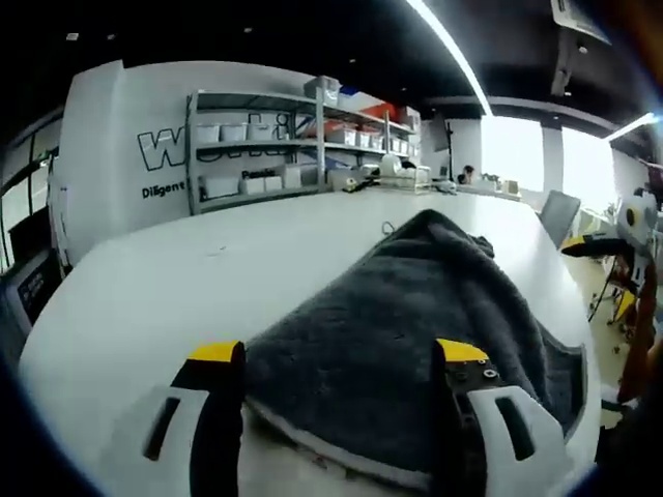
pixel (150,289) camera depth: 24 cm.
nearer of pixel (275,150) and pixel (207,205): Pixel (207,205).
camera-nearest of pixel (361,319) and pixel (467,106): Pixel (361,319).
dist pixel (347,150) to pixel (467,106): 404 cm.
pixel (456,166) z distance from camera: 512 cm.
